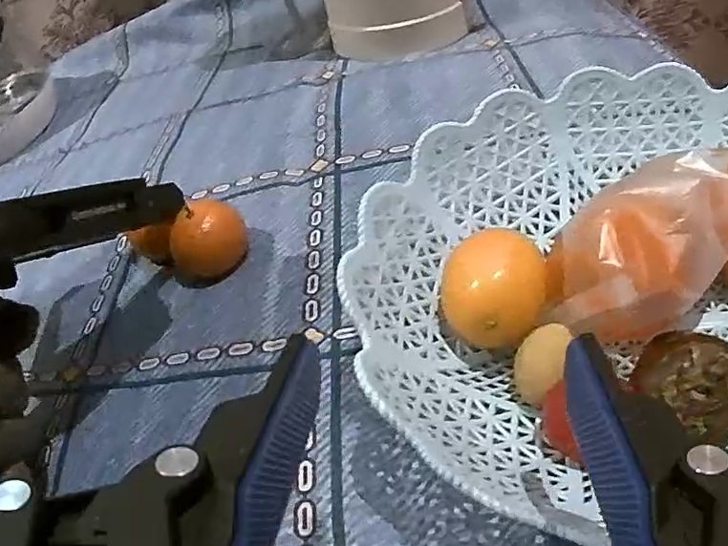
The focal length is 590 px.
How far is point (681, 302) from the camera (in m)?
0.171
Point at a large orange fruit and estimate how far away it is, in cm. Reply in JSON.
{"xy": [493, 281], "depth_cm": 18.8}
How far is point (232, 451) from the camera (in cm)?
8.2
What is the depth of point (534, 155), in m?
0.260
